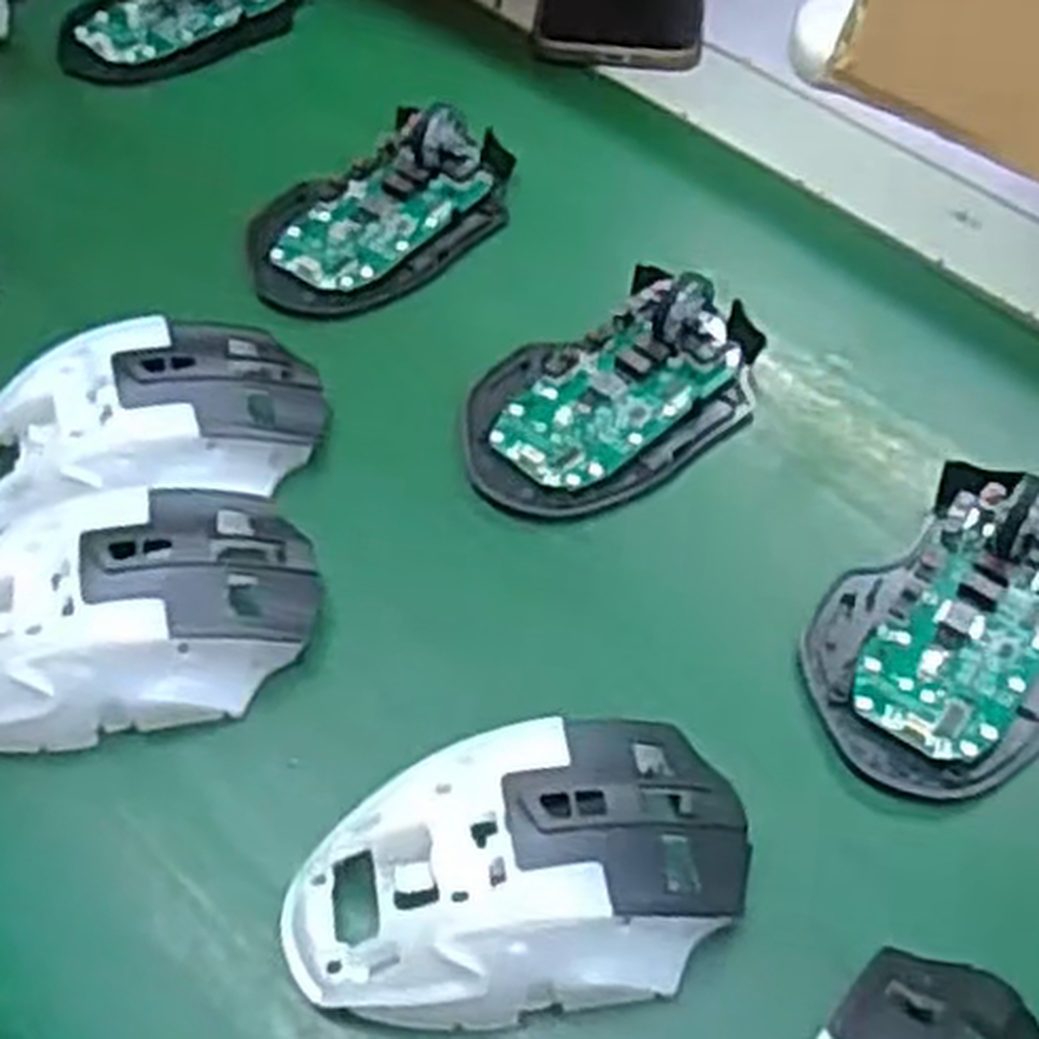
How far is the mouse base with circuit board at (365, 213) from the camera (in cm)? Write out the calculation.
Edge pixels: (263, 304), (498, 138)
Physical size ≈ 10.9 cm
Apparent size = √((498 − 263)² + (304 − 138)²) = 288 px
Focal length ≈ 1380 px
Distance = focal length × physical size ÷ apparent size = 1380 × 10.9 ÷ 288 = 52.2 cm
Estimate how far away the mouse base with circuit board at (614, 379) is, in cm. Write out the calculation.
Edge pixels: (475, 493), (742, 305)
Physical size ≈ 11.0 cm
Apparent size = √((742 − 475)² + (493 − 305)²) = 327 px
Distance = focal length × physical size ÷ apparent size = 1380 × 11.0 ÷ 327 = 46.4 cm
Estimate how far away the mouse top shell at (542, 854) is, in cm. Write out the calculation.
Edge pixels: (278, 930), (751, 842)
Physical size ≈ 12.0 cm
Apparent size = √((751 − 278)² + (930 − 842)²) = 481 px
Distance = focal length × physical size ÷ apparent size = 1380 × 12.0 ÷ 481 = 34.4 cm
